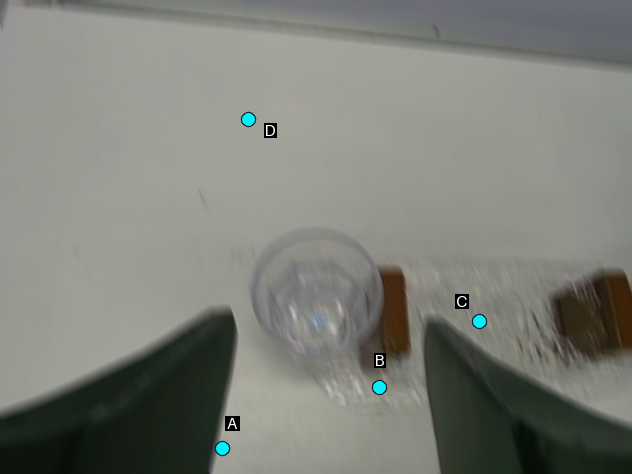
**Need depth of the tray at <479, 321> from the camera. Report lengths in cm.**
42.1 cm

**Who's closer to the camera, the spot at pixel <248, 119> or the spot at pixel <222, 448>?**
the spot at pixel <222, 448>

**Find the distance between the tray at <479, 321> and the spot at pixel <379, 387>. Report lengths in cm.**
10.1 cm

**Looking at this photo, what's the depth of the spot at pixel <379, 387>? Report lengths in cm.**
40.1 cm

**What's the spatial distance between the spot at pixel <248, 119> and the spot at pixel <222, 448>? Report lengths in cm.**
28.4 cm

